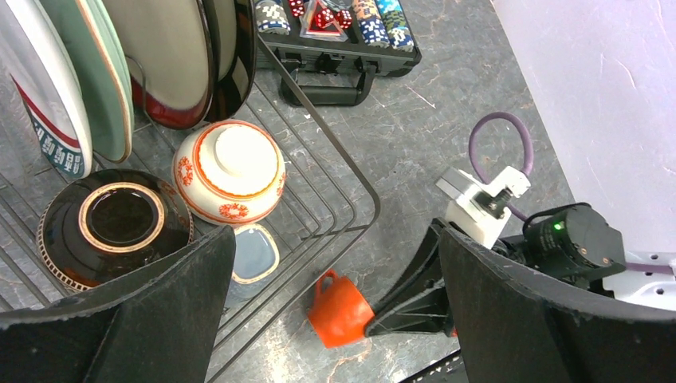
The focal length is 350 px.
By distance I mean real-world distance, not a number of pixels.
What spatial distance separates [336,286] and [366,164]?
19.7 cm

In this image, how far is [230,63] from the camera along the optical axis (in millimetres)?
261

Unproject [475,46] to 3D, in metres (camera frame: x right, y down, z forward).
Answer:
(0.284, -0.314, 0.737)

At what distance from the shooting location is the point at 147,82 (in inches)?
12.61

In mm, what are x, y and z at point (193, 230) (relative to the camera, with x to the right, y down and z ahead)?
(-134, 34, 307)

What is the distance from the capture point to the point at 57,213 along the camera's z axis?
0.239m

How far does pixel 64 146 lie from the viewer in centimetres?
22.0

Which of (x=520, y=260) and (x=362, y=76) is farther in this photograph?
(x=362, y=76)

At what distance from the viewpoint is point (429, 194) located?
528 millimetres

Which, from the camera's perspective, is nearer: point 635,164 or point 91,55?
point 91,55

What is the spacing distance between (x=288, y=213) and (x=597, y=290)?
0.329 metres

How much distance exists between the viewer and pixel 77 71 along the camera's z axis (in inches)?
8.05

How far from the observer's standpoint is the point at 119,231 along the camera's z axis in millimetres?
244

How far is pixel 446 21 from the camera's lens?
0.710m

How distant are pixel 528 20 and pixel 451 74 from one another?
340 millimetres

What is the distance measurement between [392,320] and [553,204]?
1.770 ft

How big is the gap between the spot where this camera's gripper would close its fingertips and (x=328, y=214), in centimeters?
28.3

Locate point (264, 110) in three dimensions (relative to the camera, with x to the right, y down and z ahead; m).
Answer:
(-0.099, -0.102, 0.430)

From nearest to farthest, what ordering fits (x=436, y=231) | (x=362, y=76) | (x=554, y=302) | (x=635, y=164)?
(x=554, y=302)
(x=436, y=231)
(x=362, y=76)
(x=635, y=164)

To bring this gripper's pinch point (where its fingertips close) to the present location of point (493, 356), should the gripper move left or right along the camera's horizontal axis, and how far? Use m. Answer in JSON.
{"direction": "right", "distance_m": 0.044}

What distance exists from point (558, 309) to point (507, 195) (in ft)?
0.759

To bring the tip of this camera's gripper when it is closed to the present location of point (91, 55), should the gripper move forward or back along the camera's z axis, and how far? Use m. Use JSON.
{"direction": "forward", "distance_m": 0.041}

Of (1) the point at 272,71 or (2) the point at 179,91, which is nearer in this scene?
(2) the point at 179,91

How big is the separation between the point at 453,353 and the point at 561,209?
9.95 inches

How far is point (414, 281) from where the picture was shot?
330 mm

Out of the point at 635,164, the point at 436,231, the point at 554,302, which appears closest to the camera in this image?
the point at 554,302

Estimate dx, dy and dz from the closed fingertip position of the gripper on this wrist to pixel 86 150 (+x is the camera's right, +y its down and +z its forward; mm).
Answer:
(-155, -44, 60)
